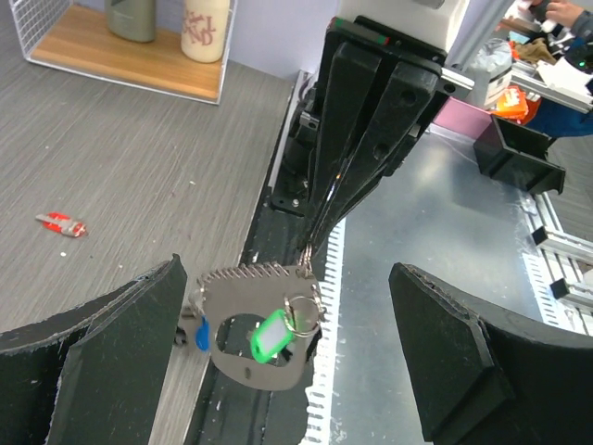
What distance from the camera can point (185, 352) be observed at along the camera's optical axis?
1.230ft

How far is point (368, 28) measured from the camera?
0.180 m

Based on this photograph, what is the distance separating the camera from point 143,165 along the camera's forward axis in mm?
512

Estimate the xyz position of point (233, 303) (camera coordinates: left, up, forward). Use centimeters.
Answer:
(4.5, -5.5, 25.4)

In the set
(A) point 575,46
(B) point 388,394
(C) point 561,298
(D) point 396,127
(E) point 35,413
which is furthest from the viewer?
(A) point 575,46

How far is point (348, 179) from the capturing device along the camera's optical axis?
207 mm

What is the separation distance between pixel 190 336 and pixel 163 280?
0.942ft

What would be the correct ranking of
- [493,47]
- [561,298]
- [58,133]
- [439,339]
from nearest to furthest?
1. [439,339]
2. [58,133]
3. [561,298]
4. [493,47]

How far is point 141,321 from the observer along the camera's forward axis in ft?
0.347

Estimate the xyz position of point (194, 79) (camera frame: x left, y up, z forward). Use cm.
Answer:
(18.4, 25.9, 64.7)

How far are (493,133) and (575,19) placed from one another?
82.9cm

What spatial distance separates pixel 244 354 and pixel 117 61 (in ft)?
1.754

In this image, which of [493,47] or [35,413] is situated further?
[493,47]

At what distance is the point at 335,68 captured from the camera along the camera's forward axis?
0.177m

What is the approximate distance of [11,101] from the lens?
20.08 inches

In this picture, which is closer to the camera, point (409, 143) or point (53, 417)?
point (53, 417)

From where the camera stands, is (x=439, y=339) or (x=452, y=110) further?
(x=452, y=110)

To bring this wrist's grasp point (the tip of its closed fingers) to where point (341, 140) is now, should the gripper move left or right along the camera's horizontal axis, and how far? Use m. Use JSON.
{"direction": "right", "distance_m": 0.027}

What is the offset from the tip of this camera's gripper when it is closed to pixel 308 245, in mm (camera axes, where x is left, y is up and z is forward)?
(-10, 5, 76)

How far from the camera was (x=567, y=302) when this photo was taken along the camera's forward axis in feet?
1.947

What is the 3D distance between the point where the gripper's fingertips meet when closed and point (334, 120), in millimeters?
90

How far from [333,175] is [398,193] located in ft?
1.517

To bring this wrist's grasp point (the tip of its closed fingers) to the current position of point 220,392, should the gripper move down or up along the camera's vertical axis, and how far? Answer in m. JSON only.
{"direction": "down", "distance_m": 0.152}

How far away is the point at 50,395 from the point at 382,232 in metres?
0.537

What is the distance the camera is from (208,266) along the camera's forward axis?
1.469ft

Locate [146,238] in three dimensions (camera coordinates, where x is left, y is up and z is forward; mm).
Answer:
(185, -18, 446)

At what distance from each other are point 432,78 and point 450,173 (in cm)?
60.7
